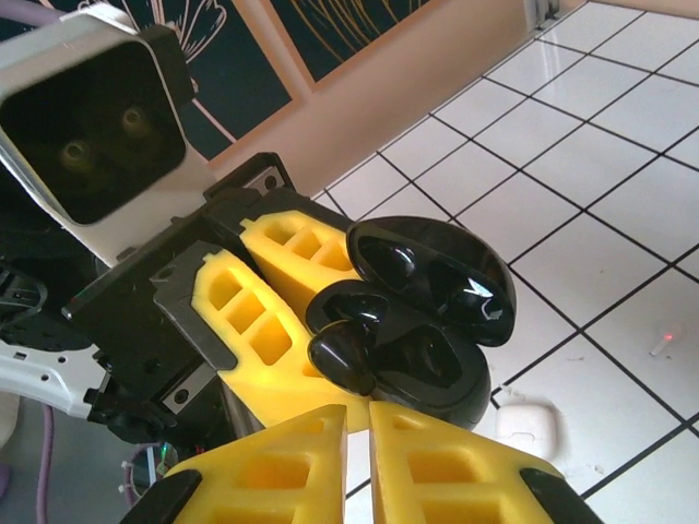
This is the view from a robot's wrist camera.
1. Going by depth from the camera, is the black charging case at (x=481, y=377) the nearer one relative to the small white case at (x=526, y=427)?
yep
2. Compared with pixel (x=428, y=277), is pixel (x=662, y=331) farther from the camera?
yep
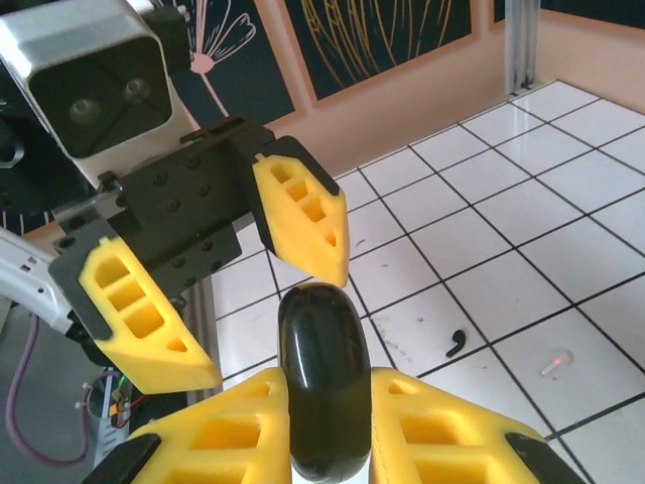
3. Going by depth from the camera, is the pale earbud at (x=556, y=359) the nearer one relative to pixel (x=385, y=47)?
yep
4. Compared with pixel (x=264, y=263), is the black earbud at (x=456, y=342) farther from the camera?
nope
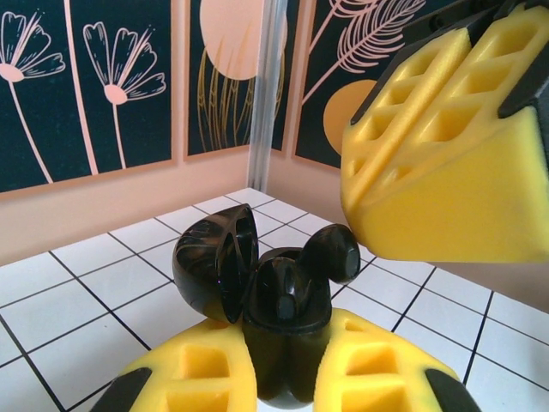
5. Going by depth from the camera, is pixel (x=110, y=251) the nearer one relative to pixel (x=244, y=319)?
nope
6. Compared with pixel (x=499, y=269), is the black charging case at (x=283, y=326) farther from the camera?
nope
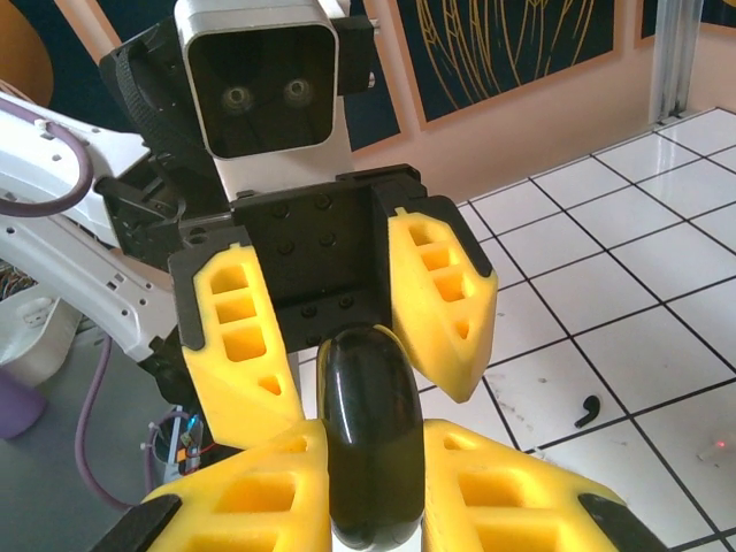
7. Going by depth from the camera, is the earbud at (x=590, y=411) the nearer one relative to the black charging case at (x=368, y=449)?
nope
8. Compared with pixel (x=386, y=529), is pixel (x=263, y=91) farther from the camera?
yep
